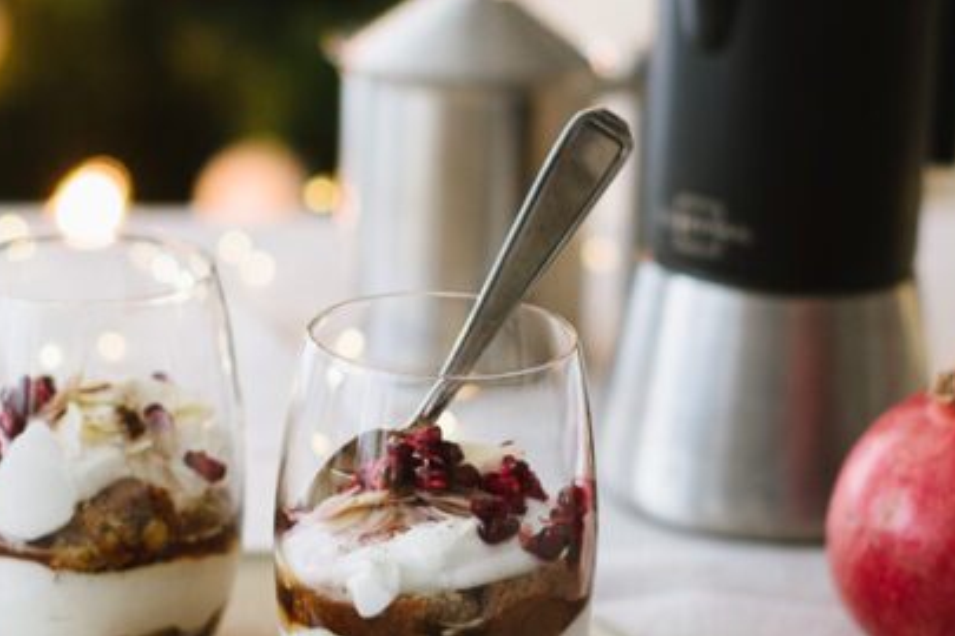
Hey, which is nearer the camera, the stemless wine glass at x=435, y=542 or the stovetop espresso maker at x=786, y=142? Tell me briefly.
The stemless wine glass is nearer the lens.

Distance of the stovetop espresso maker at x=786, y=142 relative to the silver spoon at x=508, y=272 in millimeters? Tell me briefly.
They're about 173 millimetres apart.

